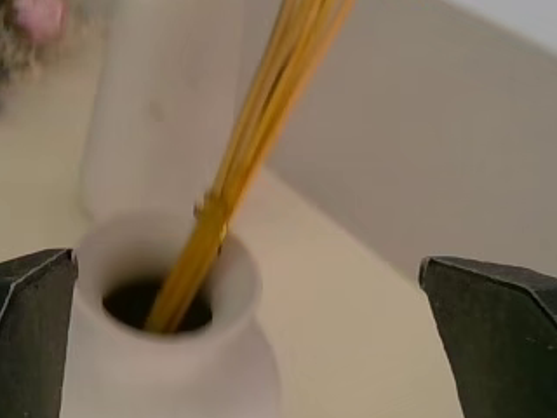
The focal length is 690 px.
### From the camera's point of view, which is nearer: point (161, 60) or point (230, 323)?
Point (230, 323)

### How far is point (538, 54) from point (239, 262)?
24.4 inches

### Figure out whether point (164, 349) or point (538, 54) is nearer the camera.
Point (164, 349)

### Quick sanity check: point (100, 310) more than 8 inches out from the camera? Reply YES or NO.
NO

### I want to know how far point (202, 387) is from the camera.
6.5 inches

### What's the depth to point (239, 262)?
7.0 inches

